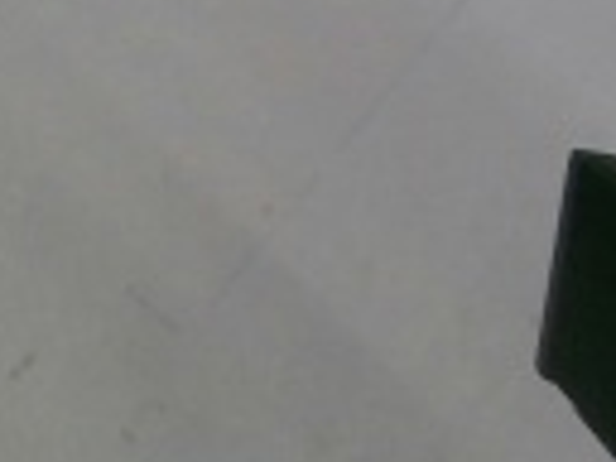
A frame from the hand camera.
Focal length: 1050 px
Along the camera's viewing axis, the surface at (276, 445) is 0.23 m out.
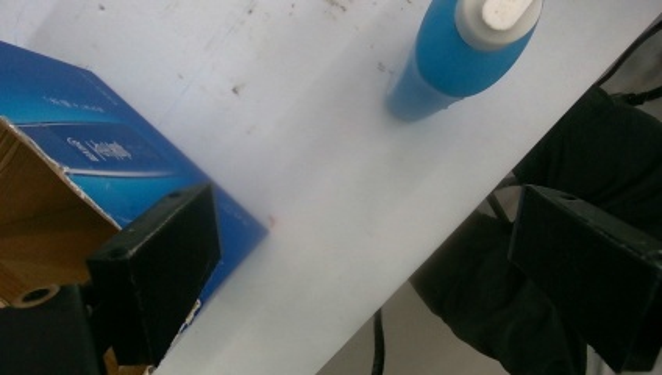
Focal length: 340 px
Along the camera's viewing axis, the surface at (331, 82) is 0.33 m out.
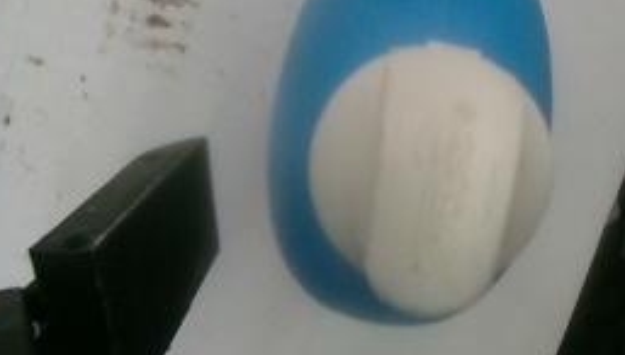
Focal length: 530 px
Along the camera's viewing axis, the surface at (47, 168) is 0.27 m out.
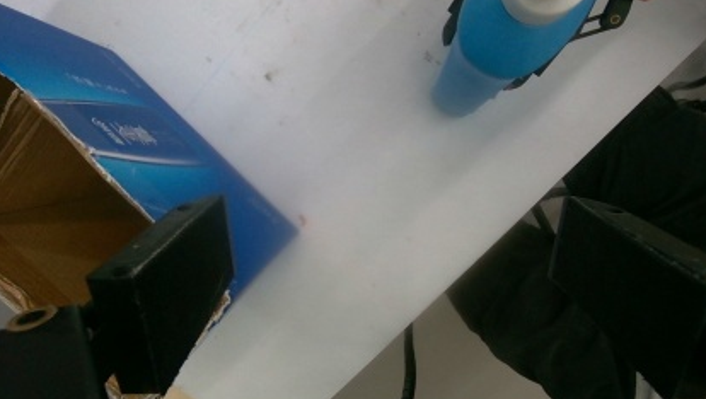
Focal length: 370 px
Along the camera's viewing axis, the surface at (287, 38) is 0.33 m out.
